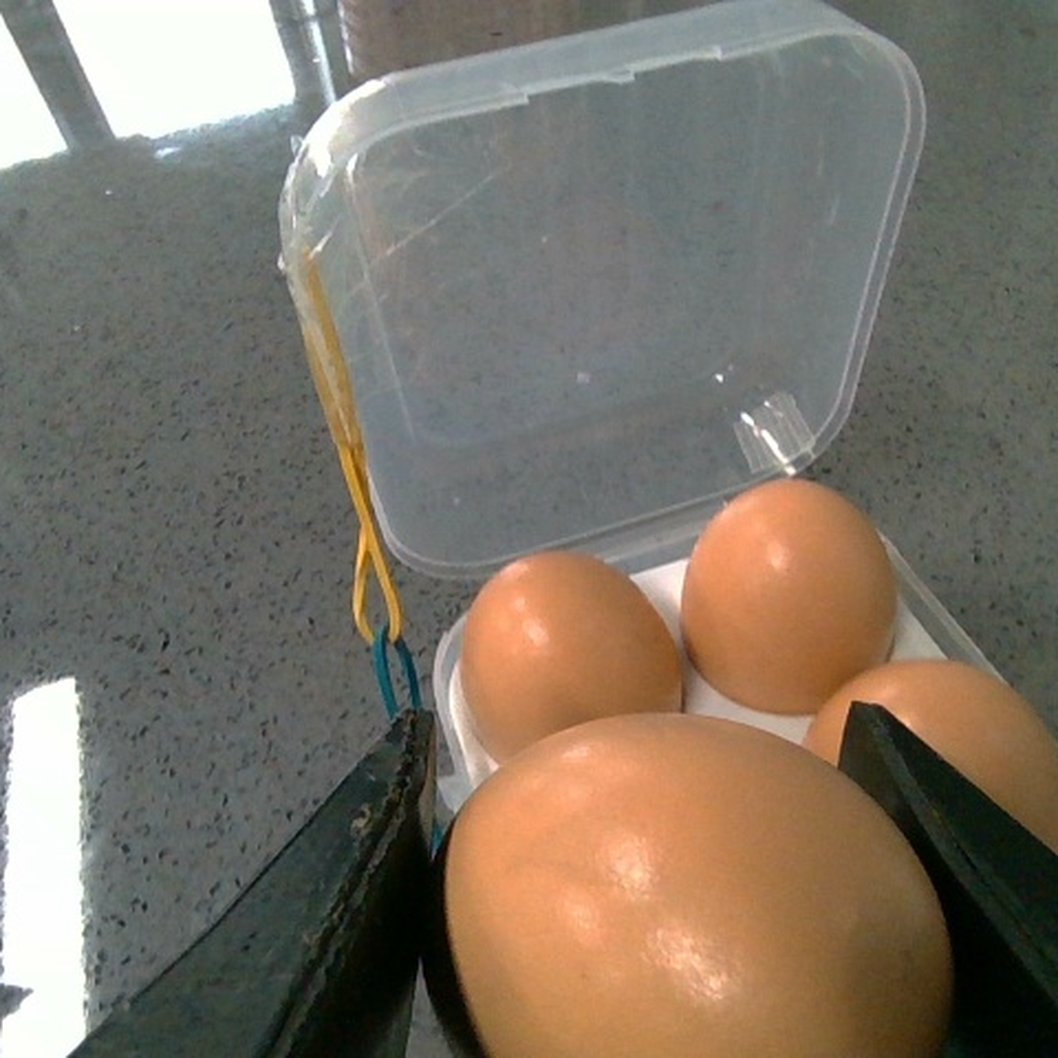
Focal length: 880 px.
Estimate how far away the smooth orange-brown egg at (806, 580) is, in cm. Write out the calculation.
Actual size ≈ 4.3 cm
Opposite edges: (695, 663), (876, 529)
Size in the image = √((876 - 695)² + (663 - 529)²) = 225 px
Distance from the camera = focal length · actual size / size in the image = 880 · 4.3 / 225 = 16.8 cm
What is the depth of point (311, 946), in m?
0.063
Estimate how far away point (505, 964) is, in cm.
7.2
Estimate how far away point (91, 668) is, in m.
0.237
